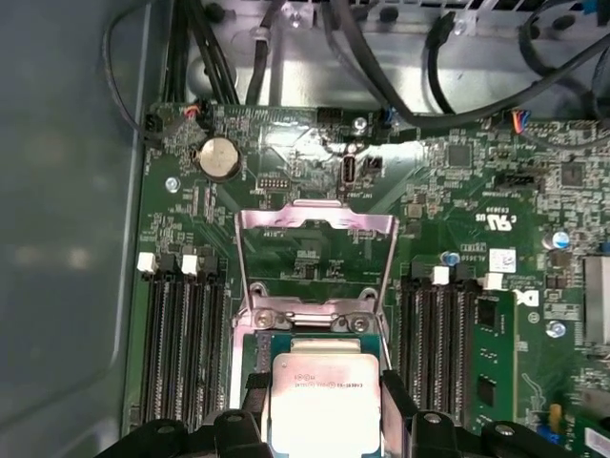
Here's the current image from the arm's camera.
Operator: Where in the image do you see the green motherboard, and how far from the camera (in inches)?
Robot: x=449, y=182, 7.6 inches
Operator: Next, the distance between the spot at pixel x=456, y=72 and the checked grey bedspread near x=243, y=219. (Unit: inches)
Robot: I don't see the checked grey bedspread anywhere in the frame.
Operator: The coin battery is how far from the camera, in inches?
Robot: 7.4 inches.
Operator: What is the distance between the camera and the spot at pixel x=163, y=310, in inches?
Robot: 7.3 inches.
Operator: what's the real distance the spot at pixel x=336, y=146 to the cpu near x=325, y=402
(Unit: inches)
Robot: 4.8 inches.
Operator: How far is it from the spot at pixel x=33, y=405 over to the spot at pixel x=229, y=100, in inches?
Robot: 6.5 inches.
